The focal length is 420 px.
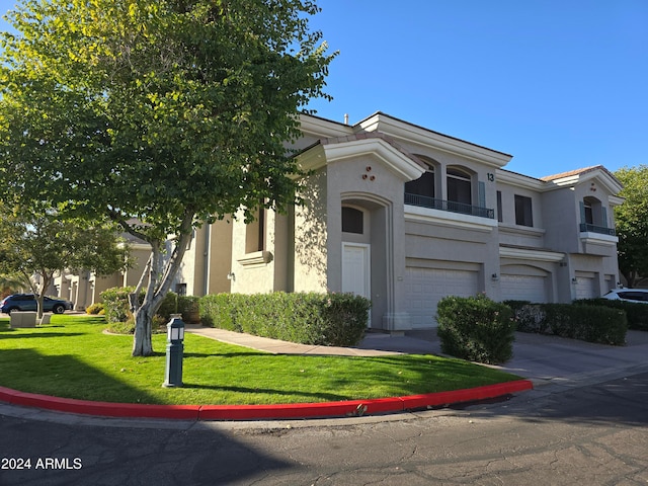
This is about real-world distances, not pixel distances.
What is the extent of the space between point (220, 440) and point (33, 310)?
107 feet

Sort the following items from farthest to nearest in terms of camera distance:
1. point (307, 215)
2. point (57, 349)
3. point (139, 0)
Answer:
point (307, 215), point (57, 349), point (139, 0)

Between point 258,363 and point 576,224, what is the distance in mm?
20675

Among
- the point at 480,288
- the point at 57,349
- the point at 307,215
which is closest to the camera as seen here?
the point at 57,349

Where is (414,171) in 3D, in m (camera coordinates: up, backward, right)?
(2.45, -14.55, 3.11)

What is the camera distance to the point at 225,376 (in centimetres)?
738

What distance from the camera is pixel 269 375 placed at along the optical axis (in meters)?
7.42

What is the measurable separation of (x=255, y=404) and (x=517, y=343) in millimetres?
10190

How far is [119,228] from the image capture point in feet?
34.5

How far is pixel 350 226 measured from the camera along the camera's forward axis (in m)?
14.5

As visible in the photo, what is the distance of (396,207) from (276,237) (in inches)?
165

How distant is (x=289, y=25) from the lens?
1058 cm

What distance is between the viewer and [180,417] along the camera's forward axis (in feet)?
18.5

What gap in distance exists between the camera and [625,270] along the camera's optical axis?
29391 mm

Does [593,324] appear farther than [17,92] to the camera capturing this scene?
Yes

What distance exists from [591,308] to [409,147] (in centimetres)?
899

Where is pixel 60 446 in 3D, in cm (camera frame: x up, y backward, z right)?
(-222, -464, -289)

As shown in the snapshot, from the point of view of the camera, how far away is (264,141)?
9.45 metres

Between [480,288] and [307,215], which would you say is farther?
[480,288]

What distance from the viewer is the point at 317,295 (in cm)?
1081

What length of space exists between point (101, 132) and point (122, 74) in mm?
1471

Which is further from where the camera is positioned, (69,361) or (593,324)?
(593,324)

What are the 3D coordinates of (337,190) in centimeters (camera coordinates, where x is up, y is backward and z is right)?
(160, -1301, 42)
